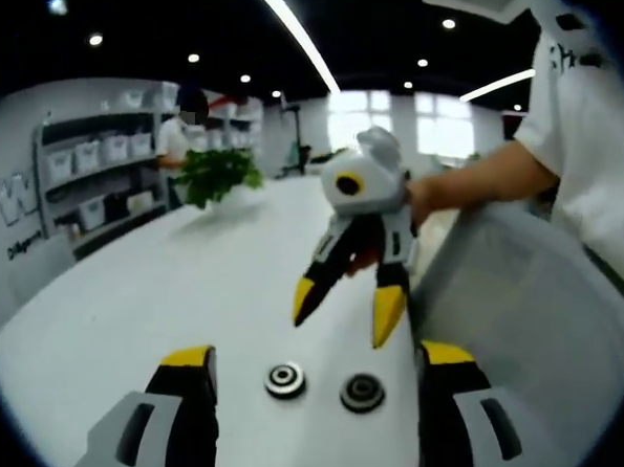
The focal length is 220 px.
(1) What's the distance to pixel x=473, y=141 from the camera position?
Solution: 3.84 m from the camera.
(2) What's the distance to pixel x=169, y=244 from the camera position?
Solution: 0.64 m from the camera.
(3) What's the distance to pixel x=316, y=365 from the camera position?
Solution: 0.22 m from the camera.
(4) What's the distance to pixel x=283, y=153 from the camera position?
Solution: 4.81 m from the camera.
(5) What's the distance to pixel x=318, y=101 from the camera position?
Solution: 4.53 m from the camera.
